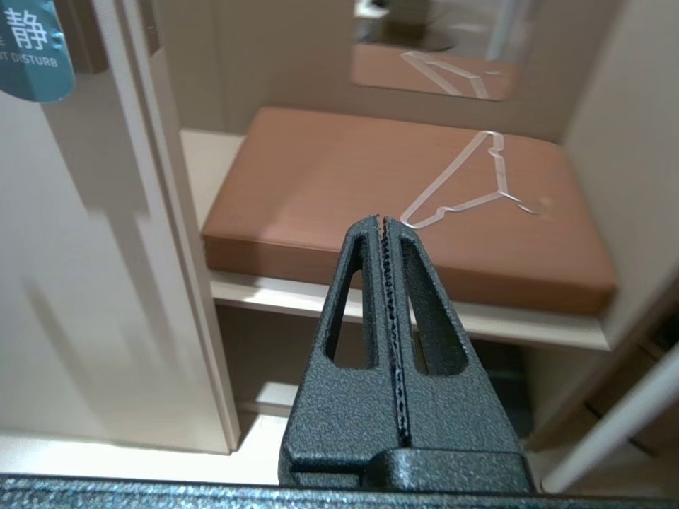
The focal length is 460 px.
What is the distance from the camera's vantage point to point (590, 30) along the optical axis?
866 millimetres

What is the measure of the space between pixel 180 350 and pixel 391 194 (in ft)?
1.48

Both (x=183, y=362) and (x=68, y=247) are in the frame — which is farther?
(x=183, y=362)

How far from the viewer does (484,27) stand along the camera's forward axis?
904 millimetres

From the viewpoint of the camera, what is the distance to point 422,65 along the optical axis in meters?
0.97

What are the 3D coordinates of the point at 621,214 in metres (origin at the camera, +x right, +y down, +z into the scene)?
(0.465, -0.066, 0.754)

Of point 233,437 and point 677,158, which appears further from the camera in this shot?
point 233,437

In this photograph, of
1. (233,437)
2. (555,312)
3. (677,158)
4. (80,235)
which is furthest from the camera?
(233,437)

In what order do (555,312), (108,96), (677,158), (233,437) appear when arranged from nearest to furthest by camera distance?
(108,96) < (677,158) < (555,312) < (233,437)

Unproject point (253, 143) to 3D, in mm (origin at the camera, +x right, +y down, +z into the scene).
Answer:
(-173, -225, 922)

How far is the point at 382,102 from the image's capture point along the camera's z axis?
1017 mm

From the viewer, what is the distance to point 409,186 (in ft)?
2.81

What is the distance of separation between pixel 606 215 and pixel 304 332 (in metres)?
0.70

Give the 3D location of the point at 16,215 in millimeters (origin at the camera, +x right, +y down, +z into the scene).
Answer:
(-380, -46, 533)

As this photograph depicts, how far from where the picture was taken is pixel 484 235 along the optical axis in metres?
0.78

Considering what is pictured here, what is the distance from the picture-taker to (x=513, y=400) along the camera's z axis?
1013 mm

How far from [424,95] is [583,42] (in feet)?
1.04

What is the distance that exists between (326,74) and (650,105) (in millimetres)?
602

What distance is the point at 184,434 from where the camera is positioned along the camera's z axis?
36.66 inches

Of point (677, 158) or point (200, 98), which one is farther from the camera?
point (200, 98)

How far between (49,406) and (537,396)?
0.99 metres

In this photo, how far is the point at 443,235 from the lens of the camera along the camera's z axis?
2.530 ft

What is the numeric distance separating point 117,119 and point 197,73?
650 mm
